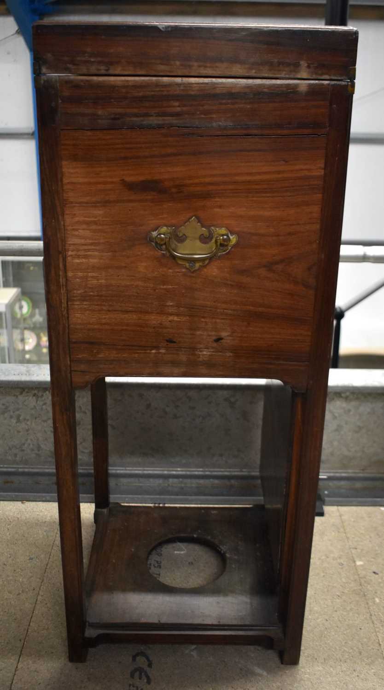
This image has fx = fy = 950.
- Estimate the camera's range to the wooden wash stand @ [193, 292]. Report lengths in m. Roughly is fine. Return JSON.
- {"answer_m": 1.2}
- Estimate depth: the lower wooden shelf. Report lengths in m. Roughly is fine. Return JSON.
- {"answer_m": 1.5}
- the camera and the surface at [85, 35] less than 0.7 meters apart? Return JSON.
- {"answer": false}
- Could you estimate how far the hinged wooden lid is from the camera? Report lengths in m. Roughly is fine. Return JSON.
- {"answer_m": 1.1}
